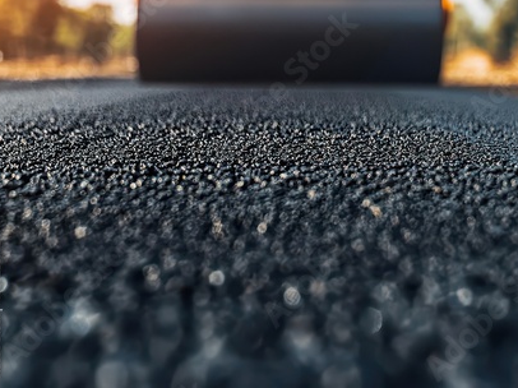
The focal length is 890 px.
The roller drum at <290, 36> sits 491.2 centimetres from the camera.
